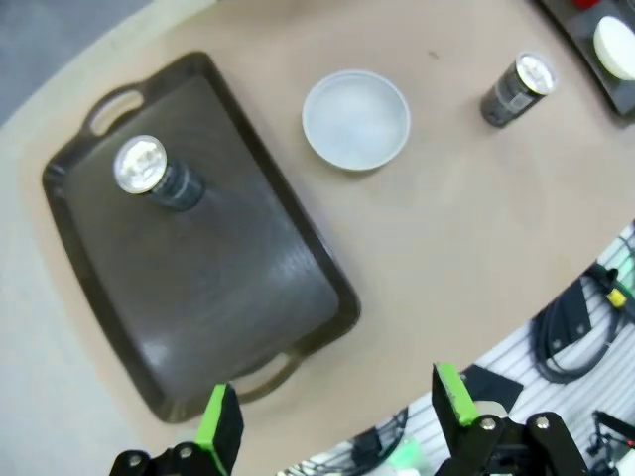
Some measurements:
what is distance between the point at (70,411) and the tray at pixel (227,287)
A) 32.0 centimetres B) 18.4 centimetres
A
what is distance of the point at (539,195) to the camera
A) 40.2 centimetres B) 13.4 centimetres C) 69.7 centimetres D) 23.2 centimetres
A
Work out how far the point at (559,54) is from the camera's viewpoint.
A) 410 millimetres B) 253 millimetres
A
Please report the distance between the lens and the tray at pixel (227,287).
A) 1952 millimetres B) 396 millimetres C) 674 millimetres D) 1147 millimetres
B
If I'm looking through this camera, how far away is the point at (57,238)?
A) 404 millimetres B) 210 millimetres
A
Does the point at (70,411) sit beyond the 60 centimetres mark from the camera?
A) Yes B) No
B
